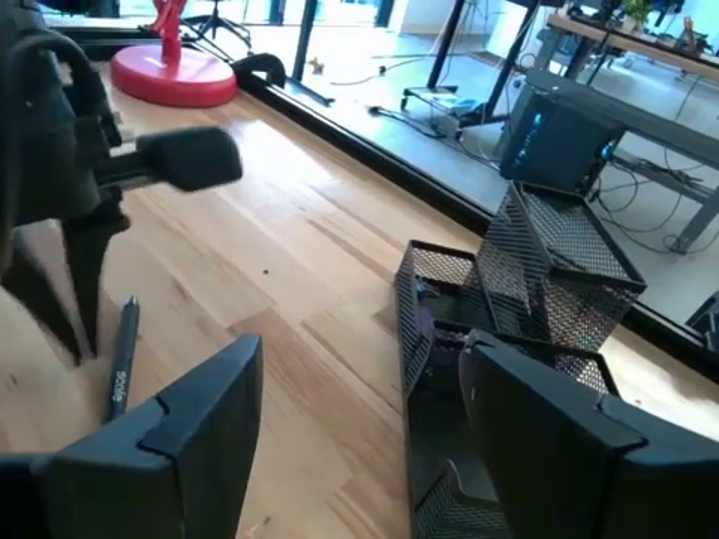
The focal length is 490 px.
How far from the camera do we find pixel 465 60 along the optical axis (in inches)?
159.57

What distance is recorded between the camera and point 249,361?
3.39 inches

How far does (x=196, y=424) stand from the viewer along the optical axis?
0.063 meters

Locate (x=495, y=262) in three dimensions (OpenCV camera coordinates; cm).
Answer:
(9.0, -0.4, 33.7)

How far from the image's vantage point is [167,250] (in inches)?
13.52

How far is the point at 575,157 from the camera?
257.4 centimetres

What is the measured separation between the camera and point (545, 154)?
268.0 centimetres

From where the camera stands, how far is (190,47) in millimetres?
683

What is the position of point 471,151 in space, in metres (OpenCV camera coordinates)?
(0.675, -0.719, 3.048)

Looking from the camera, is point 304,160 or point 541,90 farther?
point 541,90

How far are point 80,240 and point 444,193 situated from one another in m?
0.355

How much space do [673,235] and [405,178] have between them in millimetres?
2673

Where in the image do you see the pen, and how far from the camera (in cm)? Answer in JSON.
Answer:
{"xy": [120, 367], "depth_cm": 25.0}

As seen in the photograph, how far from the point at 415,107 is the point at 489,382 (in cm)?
352.7

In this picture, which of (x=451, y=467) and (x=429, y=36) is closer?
(x=451, y=467)

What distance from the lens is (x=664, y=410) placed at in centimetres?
34.8

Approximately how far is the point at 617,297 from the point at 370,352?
0.146m

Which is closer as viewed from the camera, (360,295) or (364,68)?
(360,295)
